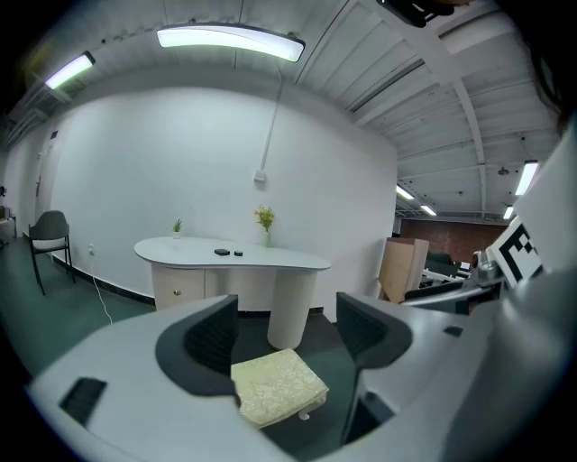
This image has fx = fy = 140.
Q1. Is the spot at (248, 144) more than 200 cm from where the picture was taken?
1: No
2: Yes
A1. 1

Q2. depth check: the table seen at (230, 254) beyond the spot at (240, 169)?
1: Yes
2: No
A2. 2

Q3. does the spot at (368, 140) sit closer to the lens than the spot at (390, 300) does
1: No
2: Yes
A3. 1

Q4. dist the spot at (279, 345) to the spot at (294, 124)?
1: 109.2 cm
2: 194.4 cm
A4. 2

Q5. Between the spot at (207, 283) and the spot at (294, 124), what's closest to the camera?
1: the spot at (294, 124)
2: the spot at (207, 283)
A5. 2

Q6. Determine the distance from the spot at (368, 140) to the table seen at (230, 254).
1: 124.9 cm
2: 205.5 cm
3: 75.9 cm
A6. 2

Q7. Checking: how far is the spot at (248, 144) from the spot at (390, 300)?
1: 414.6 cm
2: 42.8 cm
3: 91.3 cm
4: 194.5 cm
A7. 4

